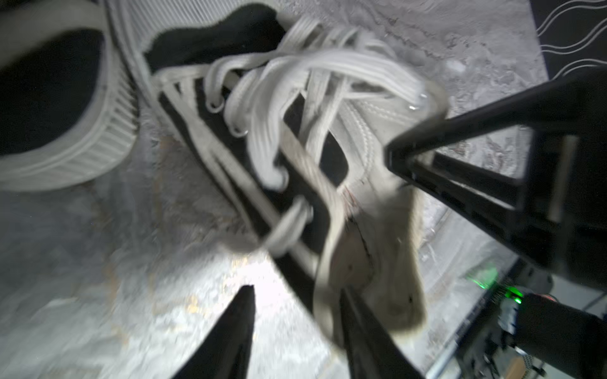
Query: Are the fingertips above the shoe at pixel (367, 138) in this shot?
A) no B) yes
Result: A)
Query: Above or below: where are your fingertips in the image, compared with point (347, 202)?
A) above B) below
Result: B)
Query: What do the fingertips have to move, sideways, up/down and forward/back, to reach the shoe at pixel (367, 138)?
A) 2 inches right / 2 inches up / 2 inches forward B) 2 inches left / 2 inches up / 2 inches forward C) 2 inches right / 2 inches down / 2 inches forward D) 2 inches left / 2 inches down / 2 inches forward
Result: A)
